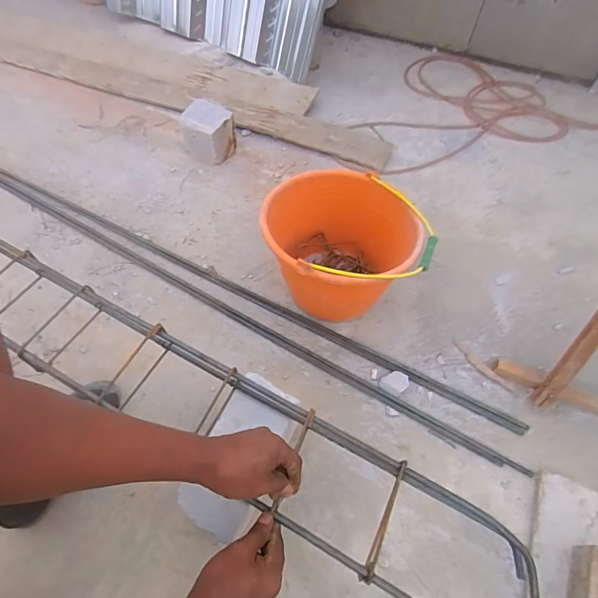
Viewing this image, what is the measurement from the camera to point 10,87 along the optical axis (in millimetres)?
1593

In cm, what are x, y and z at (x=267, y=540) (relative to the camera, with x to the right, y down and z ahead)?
(-3.7, 28.8, 45.5)

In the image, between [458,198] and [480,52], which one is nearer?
[458,198]

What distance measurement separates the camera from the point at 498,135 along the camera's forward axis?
1.296 meters

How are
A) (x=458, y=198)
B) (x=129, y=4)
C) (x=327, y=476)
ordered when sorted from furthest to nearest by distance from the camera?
(x=129, y=4)
(x=458, y=198)
(x=327, y=476)

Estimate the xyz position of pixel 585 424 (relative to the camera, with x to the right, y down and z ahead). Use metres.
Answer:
(0.552, 0.241, 0.737)

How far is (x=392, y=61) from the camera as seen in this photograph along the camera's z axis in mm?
1556

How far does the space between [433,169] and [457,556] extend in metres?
1.022

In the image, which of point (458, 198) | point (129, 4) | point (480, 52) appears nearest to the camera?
point (458, 198)

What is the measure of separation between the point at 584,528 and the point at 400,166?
3.311 feet

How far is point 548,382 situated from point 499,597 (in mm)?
374

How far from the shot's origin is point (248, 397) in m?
0.621

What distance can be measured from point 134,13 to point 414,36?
1456mm

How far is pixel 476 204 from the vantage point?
43.51 inches

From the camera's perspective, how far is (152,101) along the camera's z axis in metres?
1.461

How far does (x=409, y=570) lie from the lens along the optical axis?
619mm

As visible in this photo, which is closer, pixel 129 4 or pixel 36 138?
pixel 36 138

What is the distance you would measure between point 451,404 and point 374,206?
0.451 meters

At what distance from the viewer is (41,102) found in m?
1.539

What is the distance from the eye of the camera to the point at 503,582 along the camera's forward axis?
0.599m

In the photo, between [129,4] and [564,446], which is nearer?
[564,446]

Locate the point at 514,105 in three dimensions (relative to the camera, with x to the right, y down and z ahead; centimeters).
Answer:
(76.8, -69.2, 136.5)

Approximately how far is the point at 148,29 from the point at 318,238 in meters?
1.855
